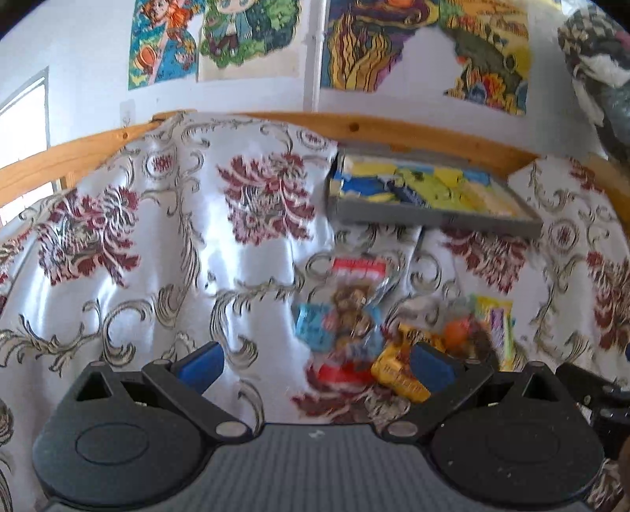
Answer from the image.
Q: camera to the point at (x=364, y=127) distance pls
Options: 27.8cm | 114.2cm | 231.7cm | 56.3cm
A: 56.3cm
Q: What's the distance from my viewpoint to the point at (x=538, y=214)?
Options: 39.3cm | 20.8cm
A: 39.3cm
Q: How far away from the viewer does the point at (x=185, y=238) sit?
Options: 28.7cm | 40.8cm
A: 28.7cm
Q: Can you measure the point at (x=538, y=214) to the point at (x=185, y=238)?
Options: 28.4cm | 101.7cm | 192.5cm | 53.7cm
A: 53.7cm
